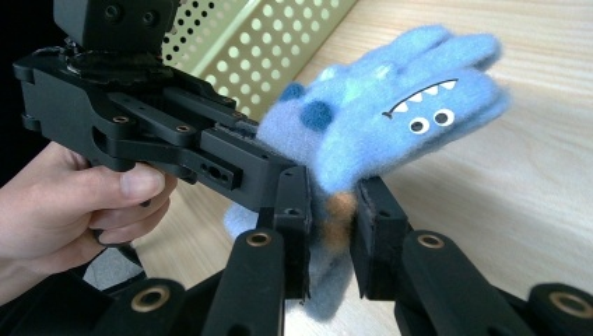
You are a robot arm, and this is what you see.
How do the glove at x=392, y=105 and point x=417, y=221 compare, which is closer to the camera?
Answer:
the glove at x=392, y=105
Does point x=424, y=200 or point x=337, y=149 sit farther from the camera?
Answer:
point x=424, y=200
What's the range from the camera to point x=508, y=185?
Answer:
about 16.9 cm
If you measured from the camera, how much farther would point x=202, y=227 be than point x=403, y=230?
Answer:
about 22.1 cm
Calculate the distance from the glove at x=392, y=105 to point x=508, y=185.
Answer:
about 11.9 cm
If I'm looking through this camera, how far away is point x=385, y=318?
Answer:
about 17.3 cm
Quick check: how far is point x=337, y=149 from point x=417, y=221?
Answer:
about 11.5 cm
Give the 3D distance separating point x=424, y=200 and point x=202, y=227.
Answer:
about 20.2 cm
